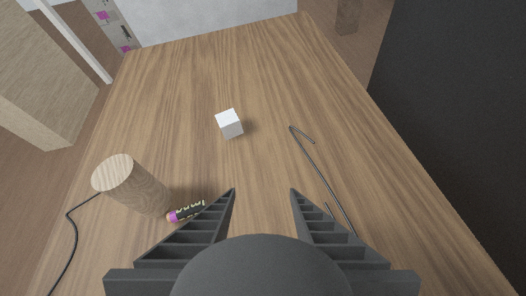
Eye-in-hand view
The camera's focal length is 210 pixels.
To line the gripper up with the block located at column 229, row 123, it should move 2.0 inches to the left and 1.5 inches up.
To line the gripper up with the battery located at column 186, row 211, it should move 3.8 inches to the left and 2.5 inches down.
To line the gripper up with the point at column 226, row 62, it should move 3.3 inches to the left and 5.9 inches up.
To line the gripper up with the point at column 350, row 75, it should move 6.5 inches to the right and 4.5 inches up.
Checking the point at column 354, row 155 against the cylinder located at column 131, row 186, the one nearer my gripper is the cylinder located at column 131, row 186.
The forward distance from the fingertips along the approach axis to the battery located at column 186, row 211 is 2.8 inches.
